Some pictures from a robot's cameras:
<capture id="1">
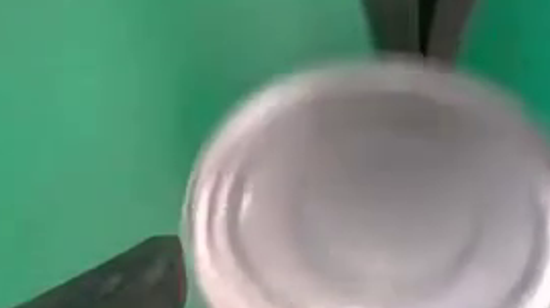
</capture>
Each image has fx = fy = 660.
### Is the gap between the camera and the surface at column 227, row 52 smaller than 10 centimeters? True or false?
False

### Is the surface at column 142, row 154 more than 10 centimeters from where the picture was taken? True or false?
True

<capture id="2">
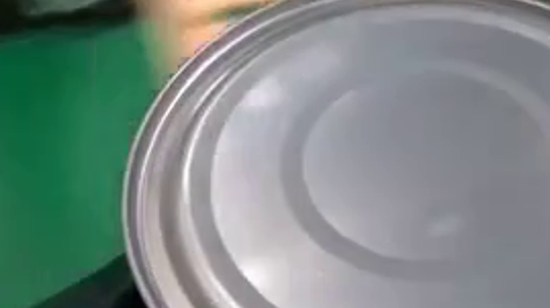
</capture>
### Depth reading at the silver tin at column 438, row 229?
8.2 centimeters

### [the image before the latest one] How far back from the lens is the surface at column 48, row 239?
18.3 centimeters

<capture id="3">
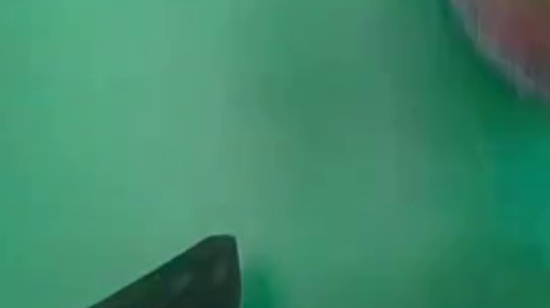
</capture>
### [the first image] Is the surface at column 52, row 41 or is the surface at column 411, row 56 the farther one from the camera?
The surface at column 52, row 41

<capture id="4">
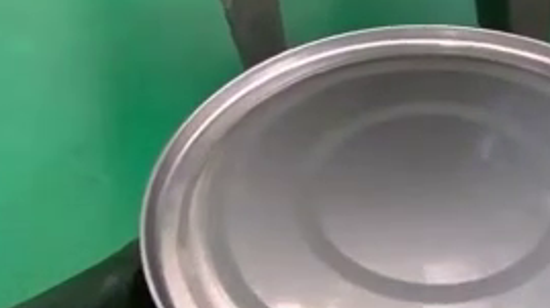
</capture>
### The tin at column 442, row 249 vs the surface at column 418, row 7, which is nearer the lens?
The tin at column 442, row 249

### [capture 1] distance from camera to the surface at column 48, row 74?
22.5 centimeters

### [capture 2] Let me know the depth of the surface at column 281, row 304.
8.0 centimeters

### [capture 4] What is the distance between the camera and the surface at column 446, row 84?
10.7 centimeters

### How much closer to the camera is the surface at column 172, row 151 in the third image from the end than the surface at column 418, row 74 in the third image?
3.4 centimeters

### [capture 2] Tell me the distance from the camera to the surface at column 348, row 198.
8.7 centimeters

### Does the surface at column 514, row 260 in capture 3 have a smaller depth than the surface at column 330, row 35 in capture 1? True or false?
True

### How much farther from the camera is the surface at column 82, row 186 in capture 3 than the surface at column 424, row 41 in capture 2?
3.4 centimeters

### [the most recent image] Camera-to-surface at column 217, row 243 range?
9.1 centimeters

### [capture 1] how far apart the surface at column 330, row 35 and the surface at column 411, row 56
6.4 centimeters

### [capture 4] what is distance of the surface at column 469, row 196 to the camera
9.2 centimeters

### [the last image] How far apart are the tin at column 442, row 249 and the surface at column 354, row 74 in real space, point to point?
3.7 centimeters

